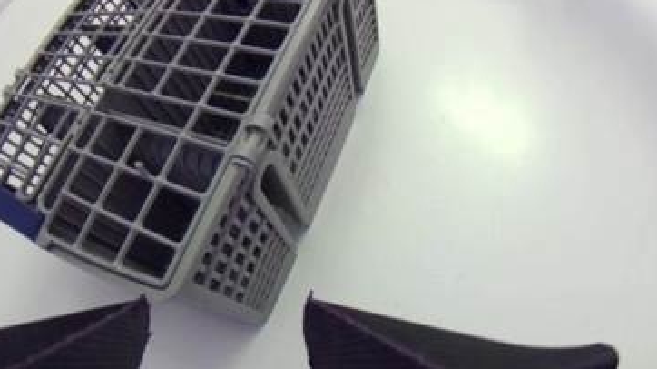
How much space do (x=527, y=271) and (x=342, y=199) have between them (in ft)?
0.394

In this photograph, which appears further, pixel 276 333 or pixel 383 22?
pixel 383 22

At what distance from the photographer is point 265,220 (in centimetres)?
17.0

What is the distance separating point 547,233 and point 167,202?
21.0 cm

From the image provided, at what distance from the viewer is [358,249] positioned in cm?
23.3

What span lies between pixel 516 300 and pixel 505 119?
115mm

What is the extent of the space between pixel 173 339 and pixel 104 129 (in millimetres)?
144

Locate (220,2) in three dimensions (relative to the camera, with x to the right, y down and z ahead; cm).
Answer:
(-4.3, -7.9, 16.0)

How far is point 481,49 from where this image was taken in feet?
0.923

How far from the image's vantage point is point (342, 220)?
9.48 inches

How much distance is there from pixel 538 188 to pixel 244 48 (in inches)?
7.58

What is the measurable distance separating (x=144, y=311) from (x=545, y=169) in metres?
0.241

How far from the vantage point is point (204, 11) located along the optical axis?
0.164 metres

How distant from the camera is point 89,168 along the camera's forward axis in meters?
0.133

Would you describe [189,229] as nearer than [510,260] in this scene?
Yes

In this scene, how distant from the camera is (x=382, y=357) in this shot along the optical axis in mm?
67

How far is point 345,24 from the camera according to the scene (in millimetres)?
203

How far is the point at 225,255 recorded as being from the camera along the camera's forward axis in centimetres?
14.7

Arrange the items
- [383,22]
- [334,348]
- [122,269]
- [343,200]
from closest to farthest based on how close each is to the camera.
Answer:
[334,348]
[122,269]
[343,200]
[383,22]

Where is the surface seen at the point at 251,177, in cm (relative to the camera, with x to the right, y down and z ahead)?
(-2.7, -0.3, 14.5)

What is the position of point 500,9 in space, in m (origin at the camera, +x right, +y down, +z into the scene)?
(0.147, -0.139, 0.296)

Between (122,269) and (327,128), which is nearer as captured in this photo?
(122,269)

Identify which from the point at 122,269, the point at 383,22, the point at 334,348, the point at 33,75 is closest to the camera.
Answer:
the point at 334,348
